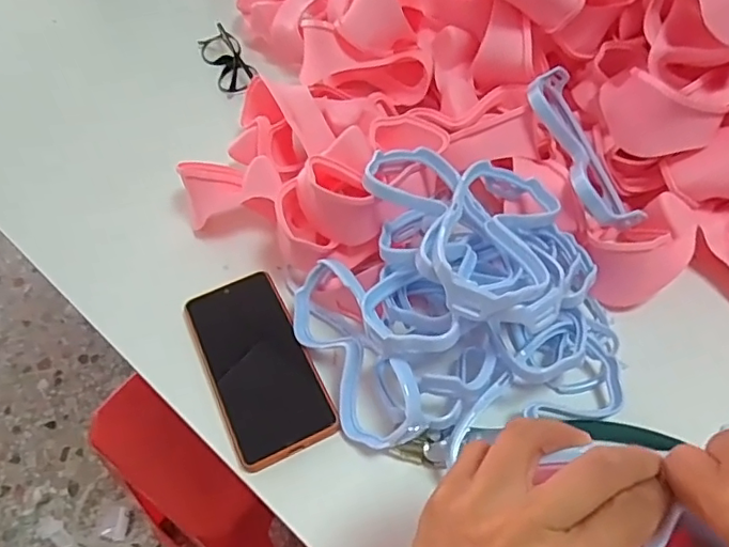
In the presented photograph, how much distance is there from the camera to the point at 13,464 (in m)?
1.280

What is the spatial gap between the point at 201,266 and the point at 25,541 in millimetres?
973

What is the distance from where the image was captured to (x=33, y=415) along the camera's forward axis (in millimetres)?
1350

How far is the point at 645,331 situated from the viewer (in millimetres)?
793

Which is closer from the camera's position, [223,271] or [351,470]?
[351,470]

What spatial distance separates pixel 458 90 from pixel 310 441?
0.343 meters

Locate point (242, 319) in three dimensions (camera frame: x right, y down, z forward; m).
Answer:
(-0.103, 0.039, 0.507)

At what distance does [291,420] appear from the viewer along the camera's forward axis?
0.475 metres

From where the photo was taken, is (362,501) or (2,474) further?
(2,474)

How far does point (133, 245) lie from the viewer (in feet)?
1.906

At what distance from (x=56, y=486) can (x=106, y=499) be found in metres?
0.122

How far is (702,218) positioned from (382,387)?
0.303 metres

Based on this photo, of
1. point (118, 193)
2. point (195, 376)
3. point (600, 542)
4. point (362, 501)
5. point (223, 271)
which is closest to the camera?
point (600, 542)

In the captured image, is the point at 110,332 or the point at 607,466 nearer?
the point at 607,466

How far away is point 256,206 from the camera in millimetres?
593

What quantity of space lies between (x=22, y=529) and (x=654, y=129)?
1324mm

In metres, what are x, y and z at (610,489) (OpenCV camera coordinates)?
(0.088, 0.077, 0.214)

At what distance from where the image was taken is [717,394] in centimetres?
72.2

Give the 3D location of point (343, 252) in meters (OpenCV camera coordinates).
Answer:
(-0.017, -0.017, 0.497)

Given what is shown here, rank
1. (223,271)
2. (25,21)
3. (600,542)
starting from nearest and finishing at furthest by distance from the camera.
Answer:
1. (600,542)
2. (223,271)
3. (25,21)

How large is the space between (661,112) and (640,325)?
40.1cm

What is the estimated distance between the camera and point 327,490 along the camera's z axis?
0.422 metres

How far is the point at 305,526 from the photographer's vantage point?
0.410 metres
